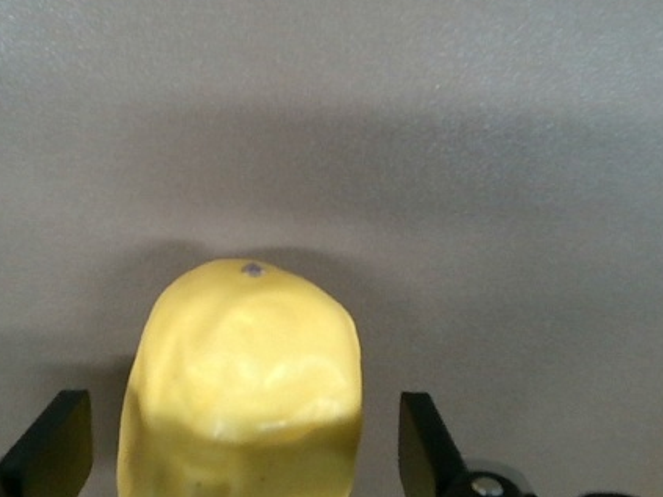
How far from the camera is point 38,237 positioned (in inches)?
5.95

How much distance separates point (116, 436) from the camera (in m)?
0.17

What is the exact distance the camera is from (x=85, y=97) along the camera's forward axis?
0.14m

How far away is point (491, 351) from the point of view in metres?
0.18

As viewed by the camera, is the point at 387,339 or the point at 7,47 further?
the point at 387,339

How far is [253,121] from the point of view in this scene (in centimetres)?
15.2

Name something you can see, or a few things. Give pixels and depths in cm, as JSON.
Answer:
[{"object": "potato", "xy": [242, 413], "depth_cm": 12.6}]

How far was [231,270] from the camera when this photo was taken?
137 mm

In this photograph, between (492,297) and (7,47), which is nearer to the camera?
(7,47)

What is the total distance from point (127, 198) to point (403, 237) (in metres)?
0.07

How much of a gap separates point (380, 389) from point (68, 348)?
0.09 m

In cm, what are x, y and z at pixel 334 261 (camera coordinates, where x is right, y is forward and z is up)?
(0.1, 16.5, -0.3)

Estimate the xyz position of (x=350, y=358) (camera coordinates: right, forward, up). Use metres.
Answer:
(0.004, 0.138, -0.024)

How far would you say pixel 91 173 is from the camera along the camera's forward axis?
14.9 cm

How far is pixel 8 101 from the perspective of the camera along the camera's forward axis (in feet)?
0.47

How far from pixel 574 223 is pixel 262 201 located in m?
0.09

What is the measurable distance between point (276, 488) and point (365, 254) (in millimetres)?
63
